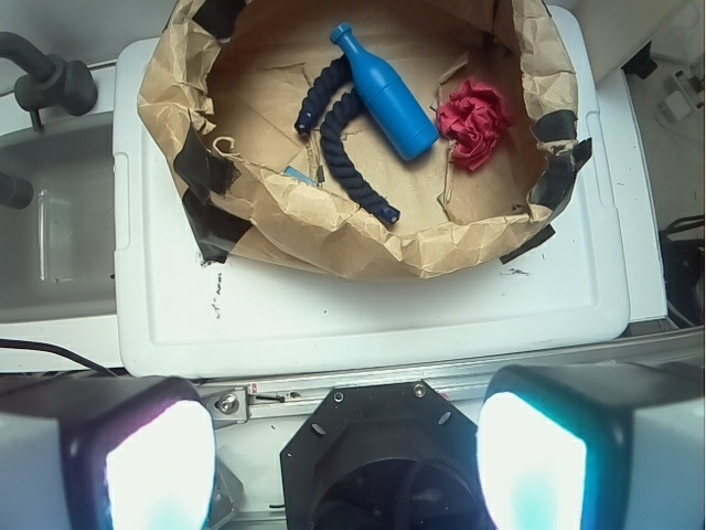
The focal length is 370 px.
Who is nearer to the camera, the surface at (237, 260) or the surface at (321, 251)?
The surface at (321, 251).

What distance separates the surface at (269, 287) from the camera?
308 millimeters.

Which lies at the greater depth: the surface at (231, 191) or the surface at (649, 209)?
The surface at (649, 209).

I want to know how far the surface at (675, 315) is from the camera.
310 millimeters.

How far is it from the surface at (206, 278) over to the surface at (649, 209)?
410 millimeters.

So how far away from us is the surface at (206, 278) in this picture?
308 millimeters.

